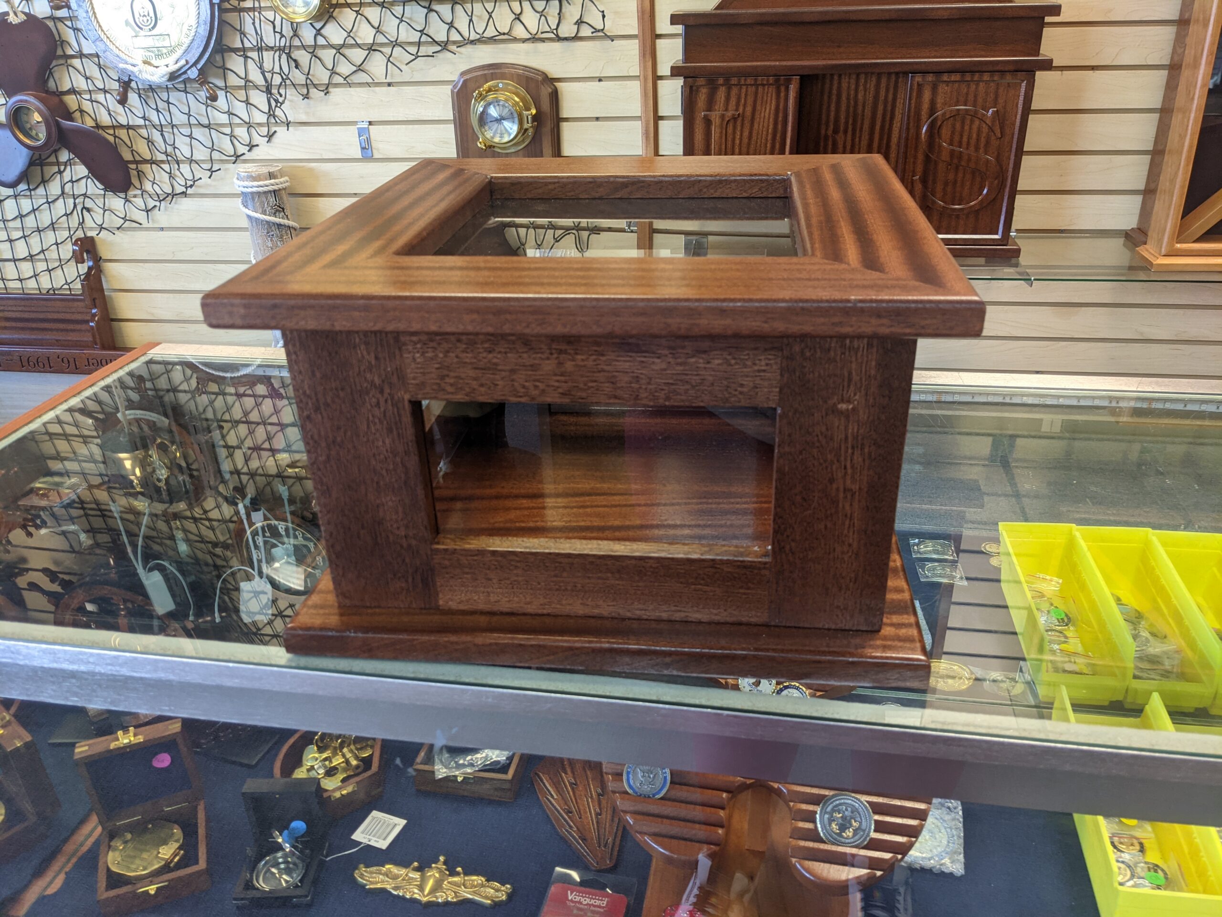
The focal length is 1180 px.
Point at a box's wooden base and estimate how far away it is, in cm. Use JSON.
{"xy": [622, 641], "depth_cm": 60.0}
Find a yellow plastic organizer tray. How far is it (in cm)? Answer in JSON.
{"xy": [1087, 612], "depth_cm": 67.3}
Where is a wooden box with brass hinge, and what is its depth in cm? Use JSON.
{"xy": [470, 783], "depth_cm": 72.9}
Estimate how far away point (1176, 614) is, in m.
0.663
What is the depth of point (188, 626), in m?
0.681
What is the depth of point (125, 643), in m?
0.670
